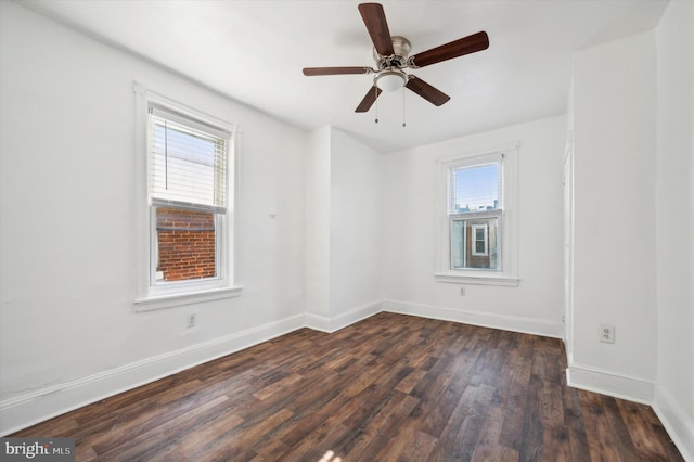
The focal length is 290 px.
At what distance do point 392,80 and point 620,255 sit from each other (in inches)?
85.0

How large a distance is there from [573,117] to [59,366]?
4.32 m

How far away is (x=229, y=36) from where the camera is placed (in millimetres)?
2133

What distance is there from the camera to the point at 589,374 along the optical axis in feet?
7.41

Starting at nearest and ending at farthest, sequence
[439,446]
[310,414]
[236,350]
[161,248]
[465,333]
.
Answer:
[439,446], [310,414], [161,248], [236,350], [465,333]

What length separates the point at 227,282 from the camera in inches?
122

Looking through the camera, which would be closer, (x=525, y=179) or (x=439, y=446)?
(x=439, y=446)

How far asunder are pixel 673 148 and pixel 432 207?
9.00 ft

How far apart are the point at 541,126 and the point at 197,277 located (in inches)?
172

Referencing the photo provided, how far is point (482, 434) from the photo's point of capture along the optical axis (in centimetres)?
176

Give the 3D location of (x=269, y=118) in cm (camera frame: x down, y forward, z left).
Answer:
(-138, 353, 95)

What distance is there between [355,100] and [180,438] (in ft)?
10.4

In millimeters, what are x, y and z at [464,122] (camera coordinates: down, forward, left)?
(-1379, 3643, -1489)

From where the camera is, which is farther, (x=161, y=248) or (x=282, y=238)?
(x=282, y=238)

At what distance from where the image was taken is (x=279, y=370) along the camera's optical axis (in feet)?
8.63

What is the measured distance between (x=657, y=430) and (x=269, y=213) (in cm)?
365

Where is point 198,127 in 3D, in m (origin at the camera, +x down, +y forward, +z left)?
(-1.03, 2.86, 1.47)

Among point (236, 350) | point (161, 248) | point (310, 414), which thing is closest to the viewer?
point (310, 414)

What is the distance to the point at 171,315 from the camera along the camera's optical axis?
2574 mm

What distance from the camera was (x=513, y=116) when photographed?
138 inches

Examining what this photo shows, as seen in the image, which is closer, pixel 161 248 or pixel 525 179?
pixel 161 248

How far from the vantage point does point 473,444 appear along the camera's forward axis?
5.48ft

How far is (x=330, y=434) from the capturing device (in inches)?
69.2
